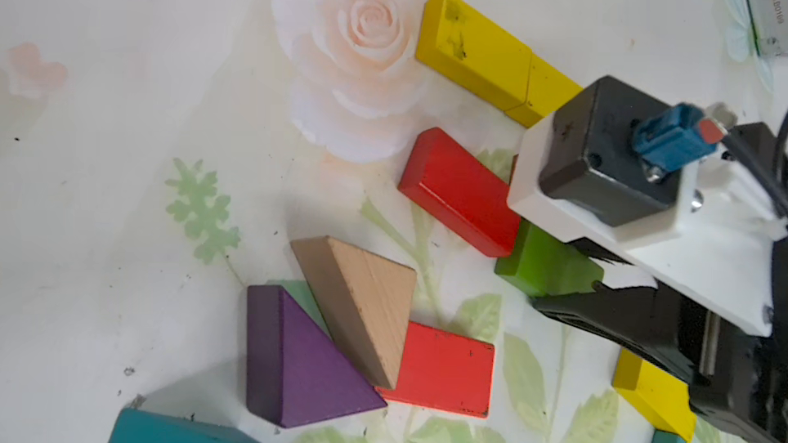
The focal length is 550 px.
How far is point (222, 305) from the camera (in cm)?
19.5
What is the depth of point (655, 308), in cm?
21.0
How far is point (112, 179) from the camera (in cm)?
18.1
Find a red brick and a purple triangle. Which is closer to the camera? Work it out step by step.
Red brick: pixel (445, 180), depth ≈ 24.1 cm
Purple triangle: pixel (303, 381), depth ≈ 17.6 cm
Comparison: 17.6 < 24.1
Answer: purple triangle
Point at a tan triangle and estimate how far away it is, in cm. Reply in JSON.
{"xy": [364, 289], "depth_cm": 19.5}
